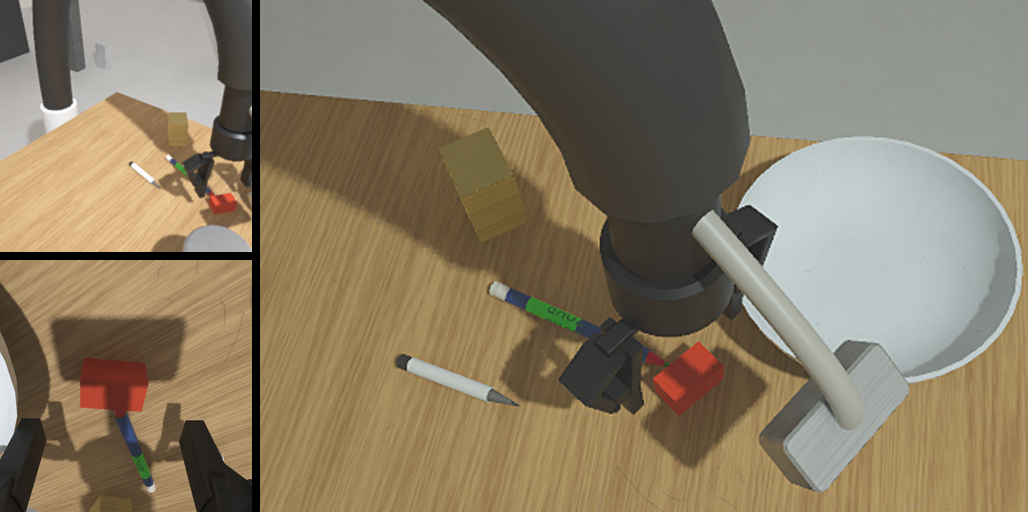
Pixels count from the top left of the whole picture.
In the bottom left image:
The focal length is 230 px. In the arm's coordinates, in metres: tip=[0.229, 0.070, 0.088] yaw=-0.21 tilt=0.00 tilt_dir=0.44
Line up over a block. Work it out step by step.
Block: pixel (113, 384)
Going straight down, the gripper lands at: (113, 405)
Gap right in the image ≈ 0.000 m
Gap up in the image ≈ 0.016 m
Image right, in the arm's axes = (cos(yaw), sin(yaw)) = (cos(-0.21), sin(-0.21)) = (0.978, -0.208)
Image up, in the arm's axes = (-sin(yaw), cos(yaw)) = (0.208, 0.978)
Move = gap right · image right + gap up · image up = 0.000 · (0.978, -0.208) + 0.016 · (0.208, 0.978) = (0.003, 0.016) m
Goal = tip + move = (0.229, 0.070) + (0.003, 0.016) = (0.232, 0.086) m
Distance to move = √(0.003² + 0.016²) = 0.016 m
Lined up to begin with (within 0.02 m)? 0.016 < 0.02, so yes
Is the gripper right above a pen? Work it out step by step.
Pen: pixel (134, 448)
Going straight down, the gripper lands at: (113, 405)
Gap right in the image ≈ 0.018 m
Gap up in the image ≈ -0.059 m
Image right, in the arm's axes = (cos(yaw), sin(yaw)) = (cos(-0.21), sin(-0.21)) = (0.978, -0.208)
Image up, in the arm's axes = (-sin(yaw), cos(yaw)) = (0.208, 0.978)
Move = gap right · image right + gap up · image up = 0.018 · (0.978, -0.208) + (-0.059) · (0.208, 0.978) = (0.005, -0.061) m
Goal = tip + move = (0.229, 0.070) + (0.005, -0.061) = (0.234, 0.009) m
Distance to move = √(0.005² + (-0.061)²) = 0.061 m
Lined up (within 0.02 m)? 0.061 ≥ 0.02, so no
